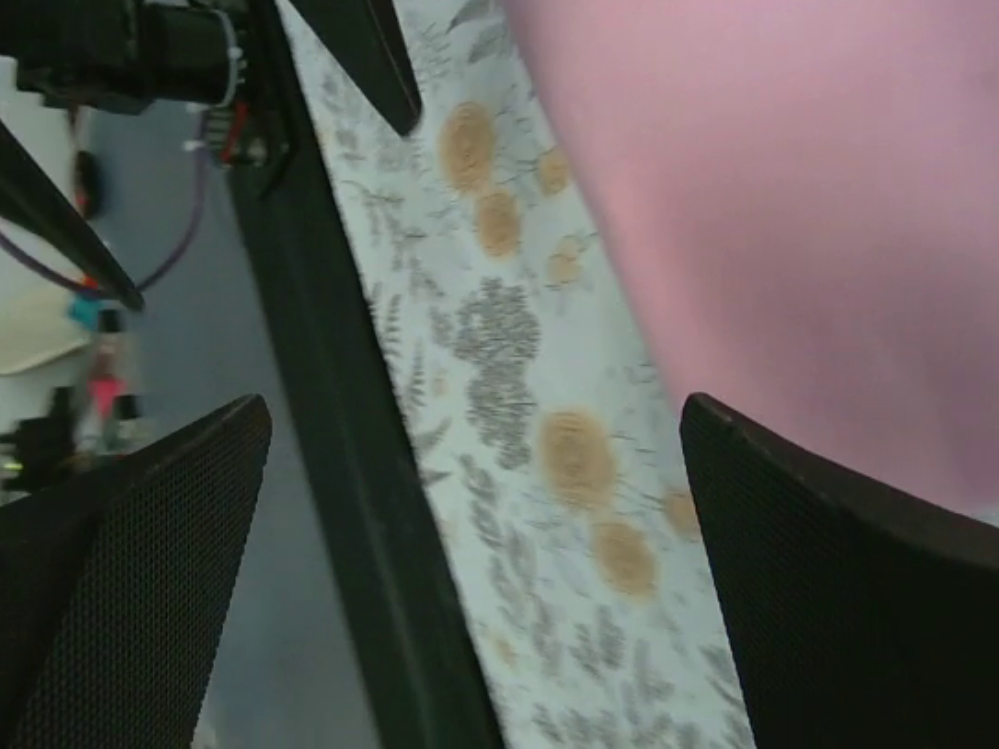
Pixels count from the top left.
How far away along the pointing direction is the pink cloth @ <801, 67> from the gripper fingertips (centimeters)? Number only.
10.8
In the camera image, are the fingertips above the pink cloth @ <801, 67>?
no
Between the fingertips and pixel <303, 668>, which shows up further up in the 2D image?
the fingertips
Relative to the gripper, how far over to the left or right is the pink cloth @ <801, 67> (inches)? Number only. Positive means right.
+3.7
